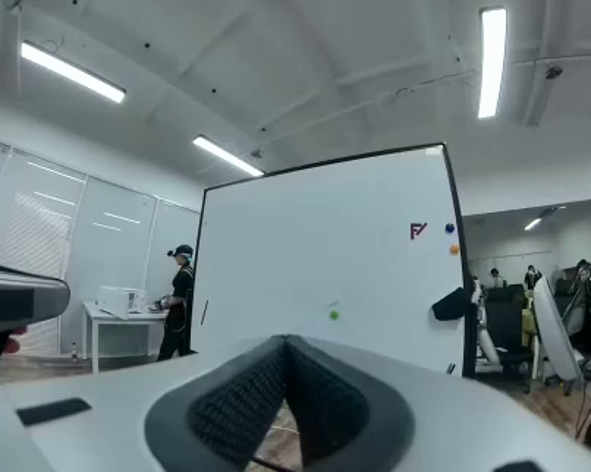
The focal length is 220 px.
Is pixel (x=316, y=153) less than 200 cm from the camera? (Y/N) N
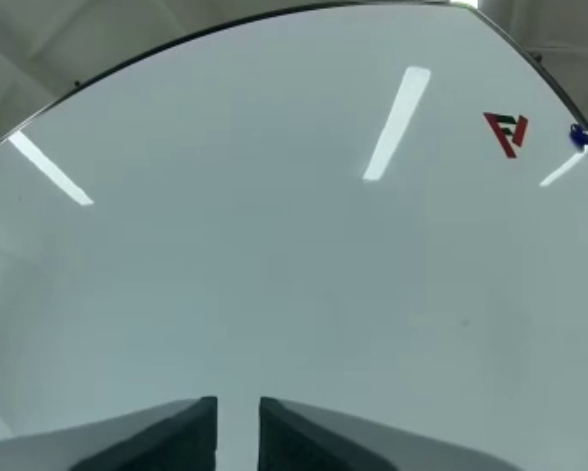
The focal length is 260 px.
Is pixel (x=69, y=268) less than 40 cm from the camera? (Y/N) Y
